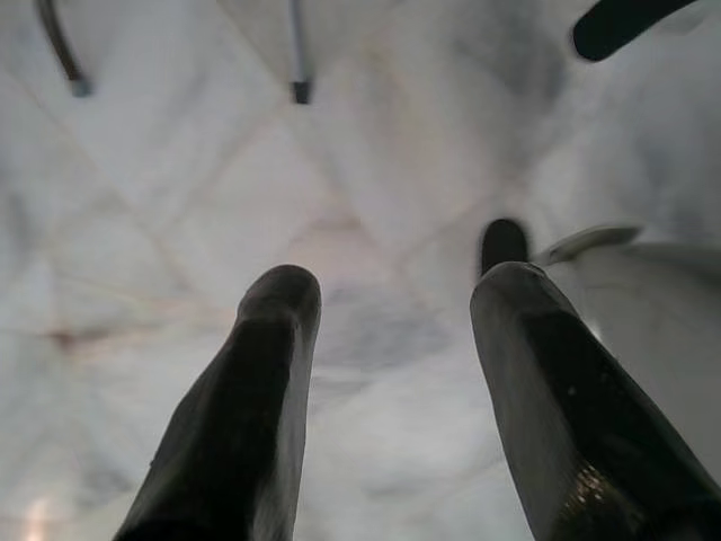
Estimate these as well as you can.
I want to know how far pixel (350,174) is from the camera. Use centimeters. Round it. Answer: approx. 62 centimeters
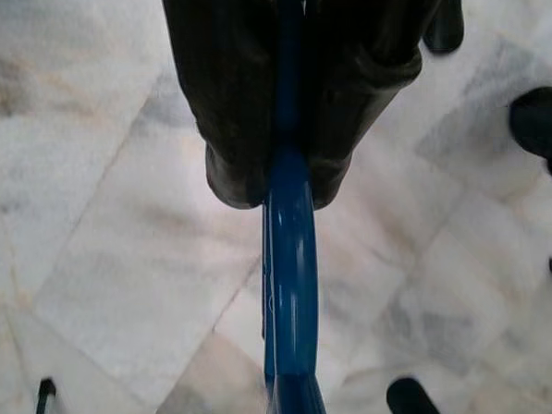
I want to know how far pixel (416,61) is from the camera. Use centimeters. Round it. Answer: approx. 6 centimeters
